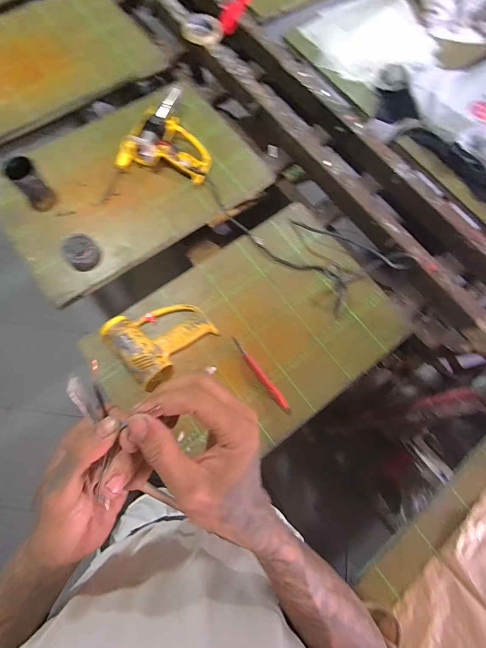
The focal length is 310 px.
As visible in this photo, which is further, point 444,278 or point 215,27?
point 215,27

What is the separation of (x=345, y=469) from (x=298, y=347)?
948mm

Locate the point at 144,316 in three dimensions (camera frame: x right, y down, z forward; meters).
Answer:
(-0.202, -0.015, 0.633)

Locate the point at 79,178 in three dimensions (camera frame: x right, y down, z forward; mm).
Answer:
(-386, -344, 728)

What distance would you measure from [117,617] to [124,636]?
2.4 centimetres

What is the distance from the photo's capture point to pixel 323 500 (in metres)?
1.352

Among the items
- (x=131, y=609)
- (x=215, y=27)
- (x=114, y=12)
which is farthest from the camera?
(x=114, y=12)

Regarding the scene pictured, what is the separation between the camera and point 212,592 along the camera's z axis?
0.275 m

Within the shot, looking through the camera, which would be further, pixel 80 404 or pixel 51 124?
pixel 51 124

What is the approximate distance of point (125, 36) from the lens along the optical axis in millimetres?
917

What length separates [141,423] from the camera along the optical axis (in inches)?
8.38

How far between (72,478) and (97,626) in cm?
12.6

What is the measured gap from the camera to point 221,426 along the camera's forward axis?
0.715 ft

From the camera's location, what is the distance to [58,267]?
66.5 cm

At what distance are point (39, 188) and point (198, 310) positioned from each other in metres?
0.466

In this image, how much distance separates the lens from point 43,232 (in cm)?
71.5

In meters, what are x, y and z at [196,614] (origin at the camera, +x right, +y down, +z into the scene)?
(-0.036, 0.226, 0.240)

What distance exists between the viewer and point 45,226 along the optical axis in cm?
71.7

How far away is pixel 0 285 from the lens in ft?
5.713

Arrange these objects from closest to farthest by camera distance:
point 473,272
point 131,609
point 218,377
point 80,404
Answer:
1. point 80,404
2. point 131,609
3. point 218,377
4. point 473,272

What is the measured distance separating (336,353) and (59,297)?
1.972 feet

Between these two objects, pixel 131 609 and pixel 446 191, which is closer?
pixel 131 609

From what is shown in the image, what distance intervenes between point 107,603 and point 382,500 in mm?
1215
